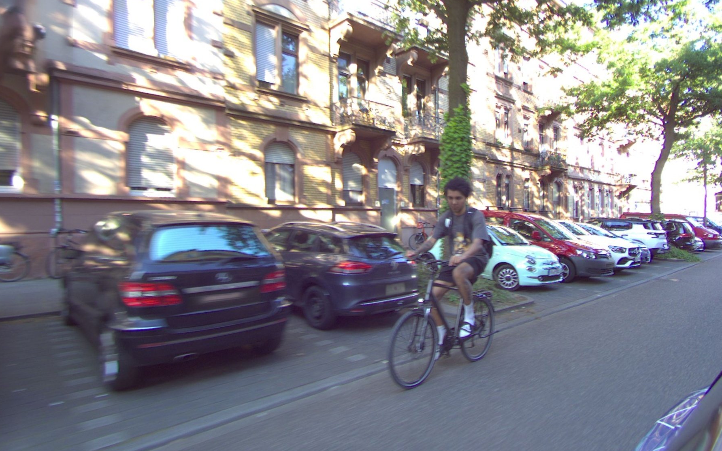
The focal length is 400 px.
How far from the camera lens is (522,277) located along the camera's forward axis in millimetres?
8909

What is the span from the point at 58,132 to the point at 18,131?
748 millimetres

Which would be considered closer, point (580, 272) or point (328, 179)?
point (580, 272)

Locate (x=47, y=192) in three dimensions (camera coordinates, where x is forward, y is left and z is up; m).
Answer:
(8.94, 7.17, 0.73)

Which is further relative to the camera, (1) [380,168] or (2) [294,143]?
(1) [380,168]

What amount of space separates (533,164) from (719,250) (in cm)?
981

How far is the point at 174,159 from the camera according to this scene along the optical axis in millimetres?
10890

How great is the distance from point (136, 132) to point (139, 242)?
8.20 m

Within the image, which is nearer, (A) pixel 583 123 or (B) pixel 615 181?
(A) pixel 583 123

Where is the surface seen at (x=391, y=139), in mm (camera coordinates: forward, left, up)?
(15297, -1145, 3150)

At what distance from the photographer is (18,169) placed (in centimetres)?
882

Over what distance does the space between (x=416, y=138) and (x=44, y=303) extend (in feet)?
43.9

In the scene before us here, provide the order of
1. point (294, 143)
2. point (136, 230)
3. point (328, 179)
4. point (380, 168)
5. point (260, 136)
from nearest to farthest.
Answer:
point (136, 230) → point (260, 136) → point (294, 143) → point (328, 179) → point (380, 168)

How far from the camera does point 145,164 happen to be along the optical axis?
10.4 metres

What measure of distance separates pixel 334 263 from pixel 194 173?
7.33 metres

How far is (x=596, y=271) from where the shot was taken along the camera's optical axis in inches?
402

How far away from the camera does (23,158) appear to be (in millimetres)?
8721

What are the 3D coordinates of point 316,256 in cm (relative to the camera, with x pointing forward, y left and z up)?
(582, 66, -44)

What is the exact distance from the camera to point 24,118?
8.74 metres

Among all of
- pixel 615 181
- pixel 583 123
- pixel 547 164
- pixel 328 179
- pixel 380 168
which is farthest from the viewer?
pixel 615 181

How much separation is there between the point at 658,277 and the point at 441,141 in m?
8.15

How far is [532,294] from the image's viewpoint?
27.9 ft

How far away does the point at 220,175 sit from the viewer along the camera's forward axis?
1162 cm
